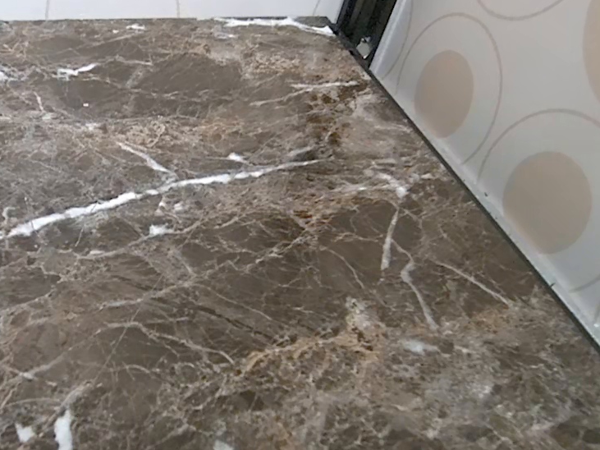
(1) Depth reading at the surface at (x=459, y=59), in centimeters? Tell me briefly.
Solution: Looks like 44.5cm.
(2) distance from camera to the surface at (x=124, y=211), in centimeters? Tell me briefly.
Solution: It's roughly 25.5cm from the lens.
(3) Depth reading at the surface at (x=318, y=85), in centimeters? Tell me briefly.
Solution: 38.2cm, roughly.
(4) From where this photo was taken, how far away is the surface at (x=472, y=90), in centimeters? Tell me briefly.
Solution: It's 43.8cm away.
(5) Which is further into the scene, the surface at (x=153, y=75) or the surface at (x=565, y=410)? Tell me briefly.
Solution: I'd go with the surface at (x=153, y=75).
